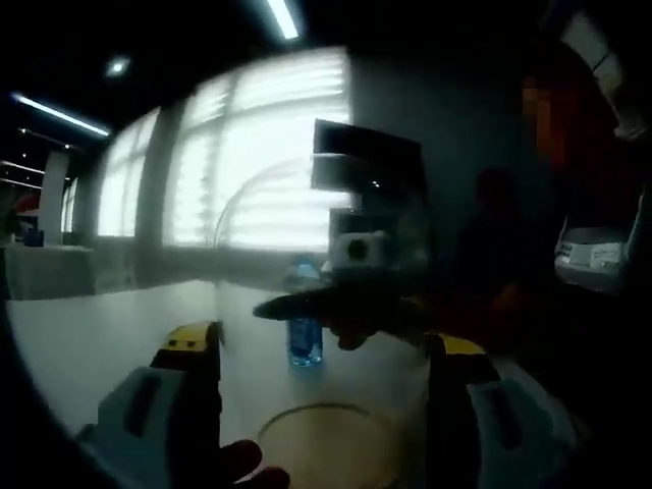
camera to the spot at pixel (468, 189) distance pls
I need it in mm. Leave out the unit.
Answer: 1145
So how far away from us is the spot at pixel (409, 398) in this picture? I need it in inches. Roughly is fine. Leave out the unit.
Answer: 9
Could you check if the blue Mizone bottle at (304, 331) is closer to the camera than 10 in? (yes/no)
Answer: No
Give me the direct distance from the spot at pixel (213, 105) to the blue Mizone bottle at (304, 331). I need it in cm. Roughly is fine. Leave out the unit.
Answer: 231
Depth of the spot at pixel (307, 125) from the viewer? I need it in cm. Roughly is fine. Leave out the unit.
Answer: 142
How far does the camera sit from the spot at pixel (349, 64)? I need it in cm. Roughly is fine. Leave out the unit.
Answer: 141
